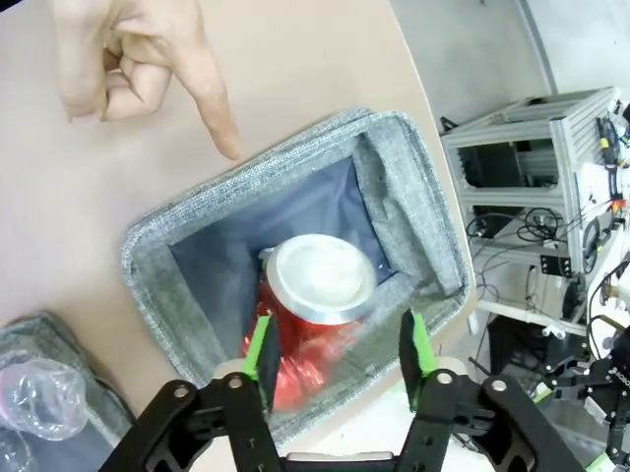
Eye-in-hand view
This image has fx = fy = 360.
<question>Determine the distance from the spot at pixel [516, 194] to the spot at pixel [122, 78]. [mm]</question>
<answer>1456 mm</answer>
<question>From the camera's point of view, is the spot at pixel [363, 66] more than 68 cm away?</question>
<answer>no</answer>
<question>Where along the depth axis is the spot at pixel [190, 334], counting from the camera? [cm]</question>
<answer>31.0 cm</answer>
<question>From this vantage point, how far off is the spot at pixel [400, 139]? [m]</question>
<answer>0.335 m</answer>
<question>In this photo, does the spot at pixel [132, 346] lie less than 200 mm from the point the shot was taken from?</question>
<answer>no</answer>
